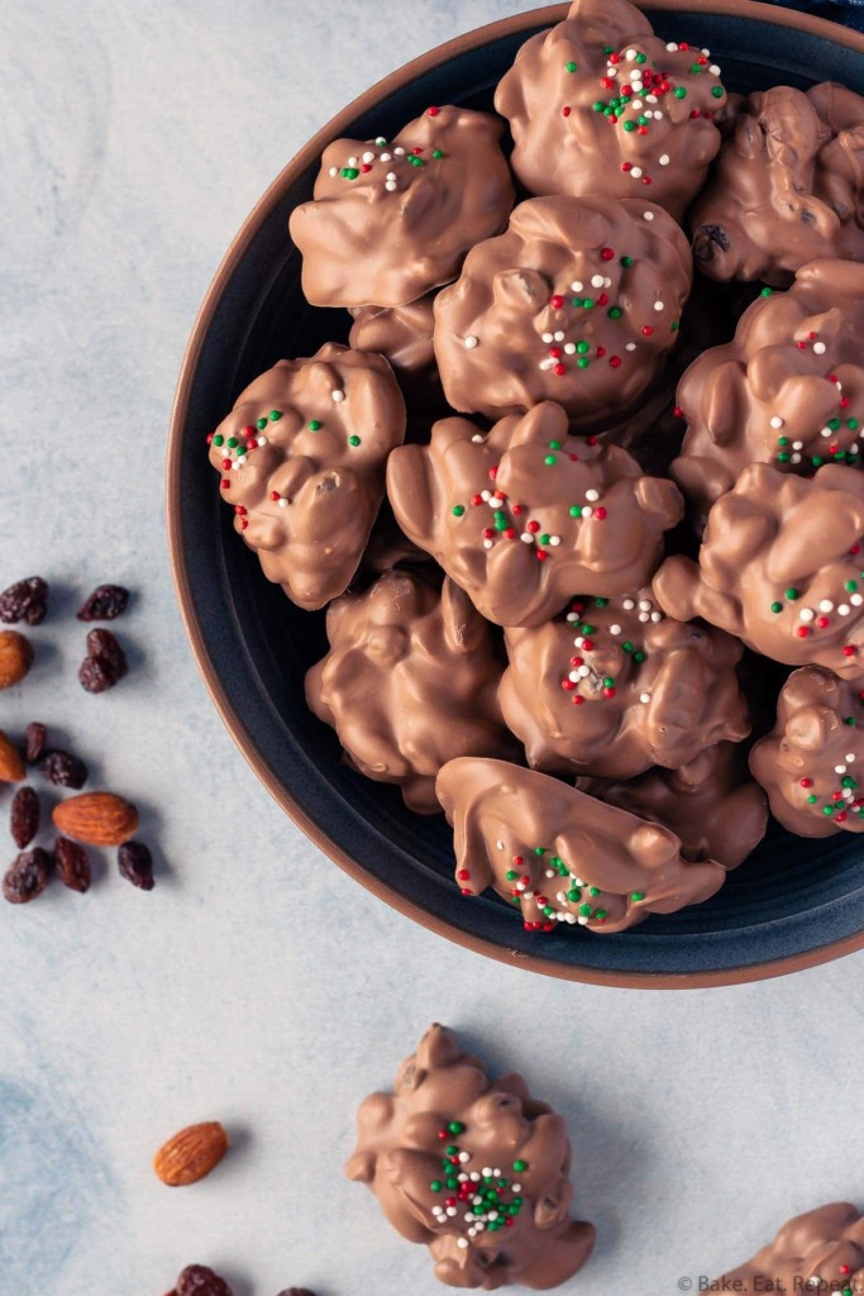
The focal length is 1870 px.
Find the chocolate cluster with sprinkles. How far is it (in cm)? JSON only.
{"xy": [530, 514], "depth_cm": 40.0}
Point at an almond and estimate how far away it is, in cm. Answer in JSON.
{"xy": [96, 819], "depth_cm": 52.7}
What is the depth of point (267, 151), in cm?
51.1
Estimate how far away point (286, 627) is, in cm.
47.7
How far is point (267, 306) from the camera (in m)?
0.46
